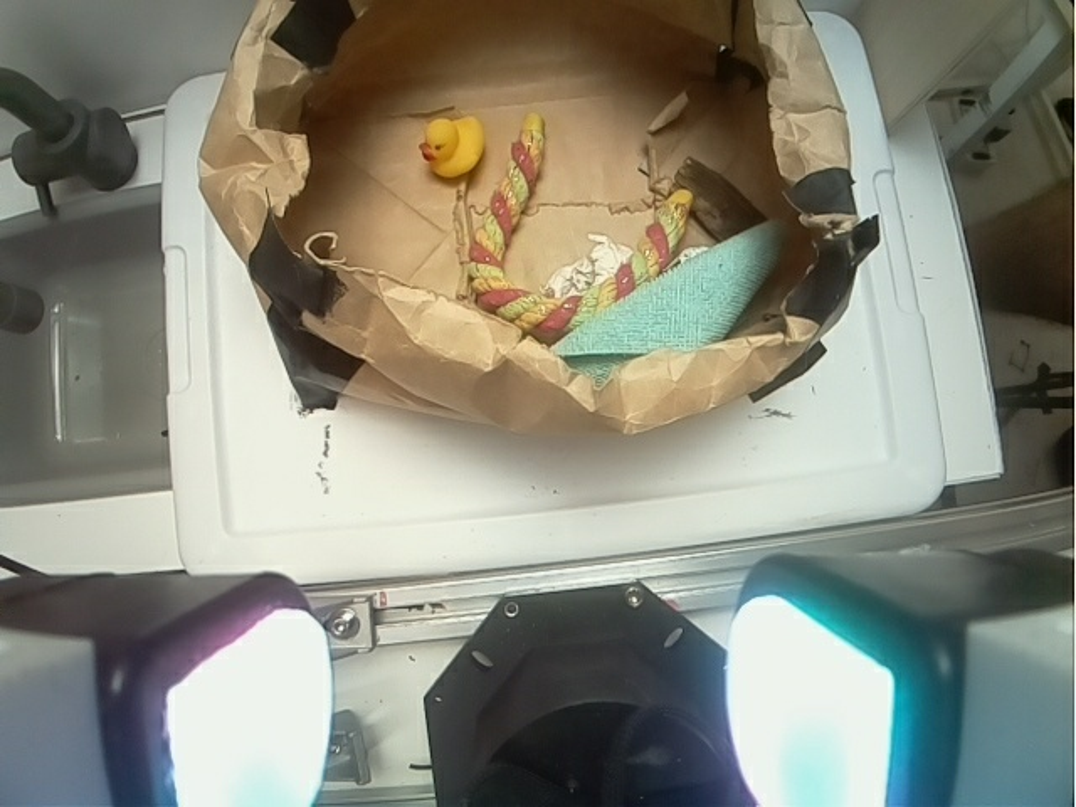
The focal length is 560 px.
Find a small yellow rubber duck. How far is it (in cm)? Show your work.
Position in the image: (454, 147)
Edges: (421, 147), (483, 147)
Apparent span = 483 - 421 = 62 px
True span ≈ 3.5 cm
Distance = focal length · true span / apparent span = 560 · 3.5 / 62 = 31.6 cm
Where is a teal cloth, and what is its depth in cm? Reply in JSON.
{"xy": [690, 306], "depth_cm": 25.6}
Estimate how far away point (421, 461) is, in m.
0.307
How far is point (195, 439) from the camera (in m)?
0.316
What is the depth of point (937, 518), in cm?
29.6
